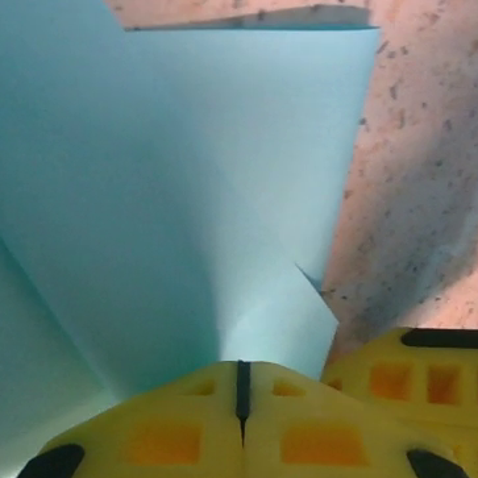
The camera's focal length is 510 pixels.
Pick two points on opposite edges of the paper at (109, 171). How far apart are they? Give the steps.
Physical size ≈ 2.8 cm
Endpoints: (7, 246), (185, 118)
Size in pixels = √((185 − 7)² + (246 − 118)²) = 219 px
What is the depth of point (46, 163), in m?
0.061
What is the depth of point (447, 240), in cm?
15.9
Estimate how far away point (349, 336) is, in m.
0.142
